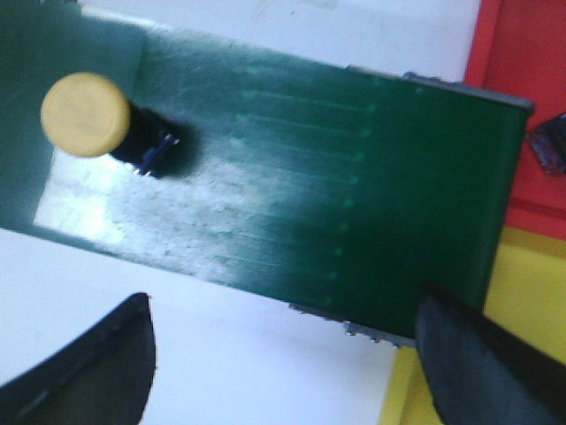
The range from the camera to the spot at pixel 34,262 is 331 millimetres.
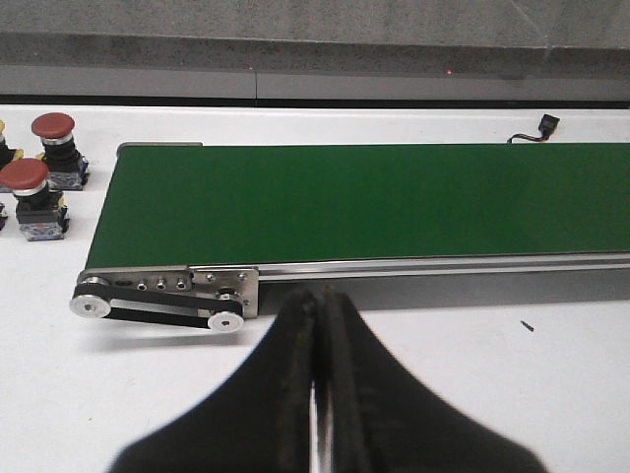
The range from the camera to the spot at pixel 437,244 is 405 millimetres.
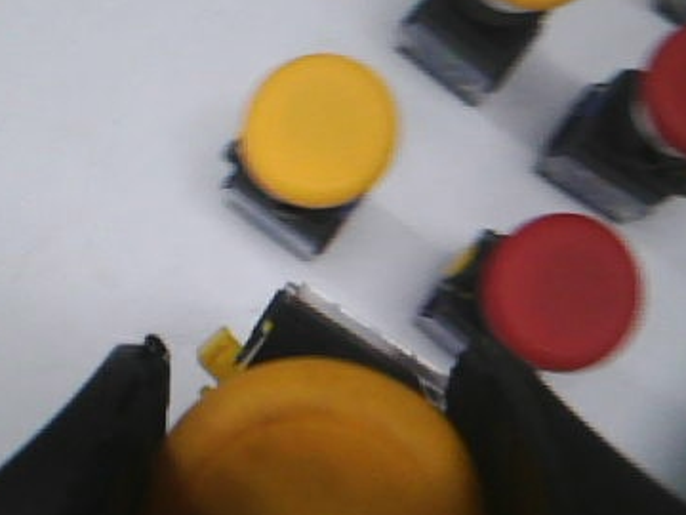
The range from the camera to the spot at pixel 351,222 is 297 millimetres.
